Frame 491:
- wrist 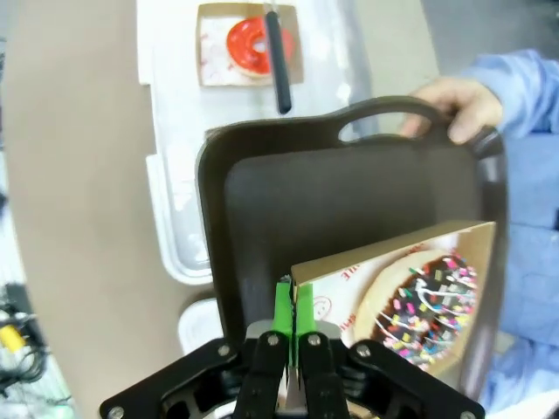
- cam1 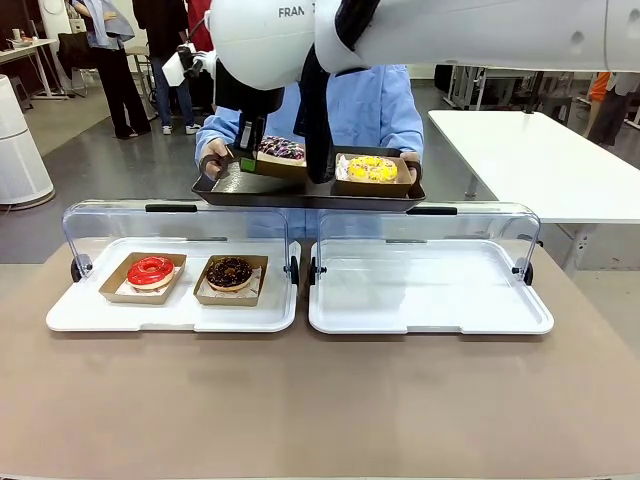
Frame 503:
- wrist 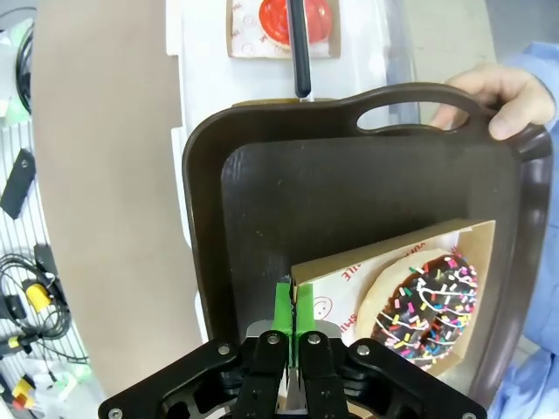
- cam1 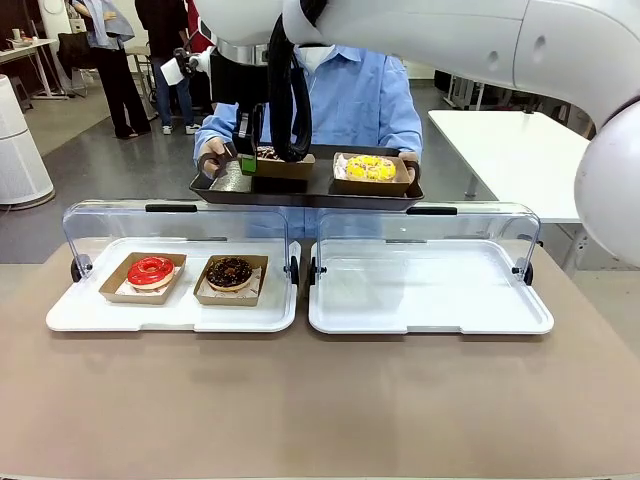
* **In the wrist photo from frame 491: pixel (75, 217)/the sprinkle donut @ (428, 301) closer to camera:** the sprinkle donut @ (428, 301)
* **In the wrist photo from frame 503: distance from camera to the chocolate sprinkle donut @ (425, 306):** 7.3 inches
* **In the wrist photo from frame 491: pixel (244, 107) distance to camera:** 16.4 inches
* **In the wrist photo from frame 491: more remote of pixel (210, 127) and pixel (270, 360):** pixel (210, 127)
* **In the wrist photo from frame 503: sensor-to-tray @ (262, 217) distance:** 7.4 inches
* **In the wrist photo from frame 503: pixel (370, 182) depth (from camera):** 8.0 inches
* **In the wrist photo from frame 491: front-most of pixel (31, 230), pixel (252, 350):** pixel (252, 350)
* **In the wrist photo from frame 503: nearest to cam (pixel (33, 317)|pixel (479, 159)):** pixel (479, 159)
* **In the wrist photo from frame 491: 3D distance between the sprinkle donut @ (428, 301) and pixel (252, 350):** 5.8 inches
